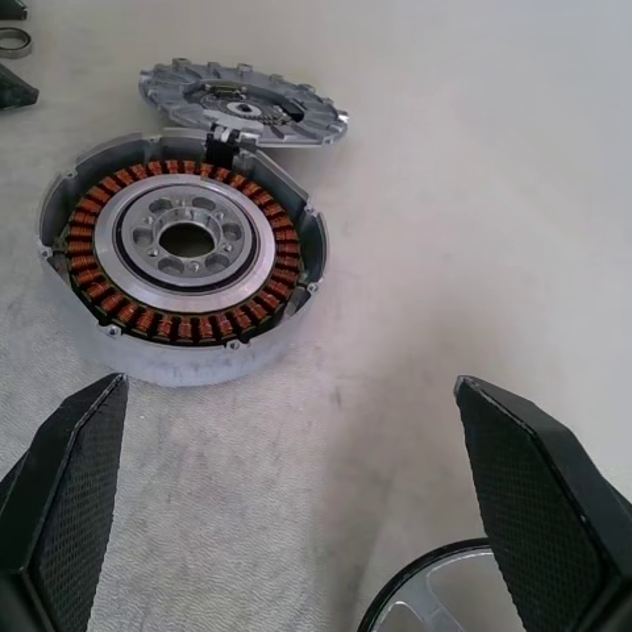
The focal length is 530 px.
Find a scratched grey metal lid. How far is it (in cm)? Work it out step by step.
Position in the image: (275, 112)
Edge pixels: (141, 76), (347, 129)
Apparent size = sqrt((347 - 141)^2 + (129 - 76)^2) = 213 px
Actual size ≈ 8.8 cm
Depth = focal length * actual size / apparent size = 530 * 8.8 / 213 = 21.9 cm
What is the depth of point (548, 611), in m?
0.072
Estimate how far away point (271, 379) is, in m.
0.170
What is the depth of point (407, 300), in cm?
19.7
